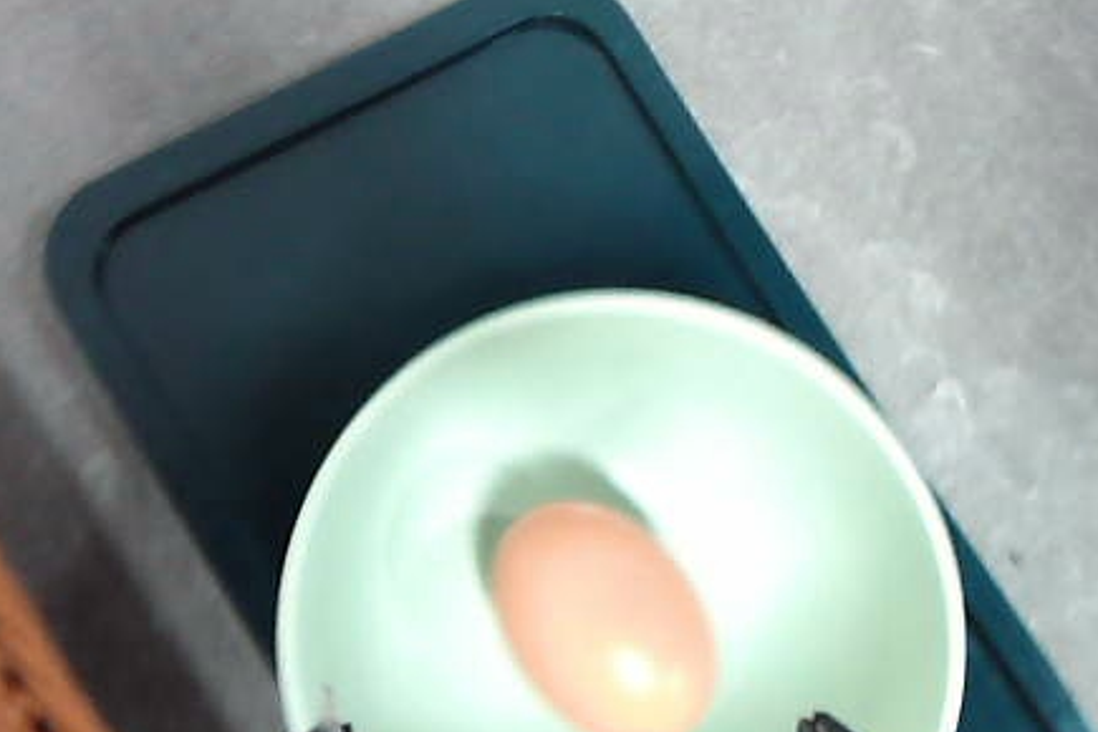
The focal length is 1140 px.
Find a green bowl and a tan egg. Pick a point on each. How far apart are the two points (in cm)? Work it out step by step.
Green bowl: pixel (854, 531), depth ~ 25.9 cm
Tan egg: pixel (604, 622), depth ~ 26.6 cm
Gap in the image plane ~ 6.0 cm
Depth gap = 26.6 - 25.9 = 0.7 cm
Total distance = sqrt(gap in the image plane**2 + depth gap**2) = sqrt(6.0**2 + 0.7**2) = 6.0 cm
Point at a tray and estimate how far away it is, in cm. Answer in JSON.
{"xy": [377, 177], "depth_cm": 29.6}
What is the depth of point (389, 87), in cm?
29.9
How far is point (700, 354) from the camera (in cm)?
25.5
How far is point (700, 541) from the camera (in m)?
0.289
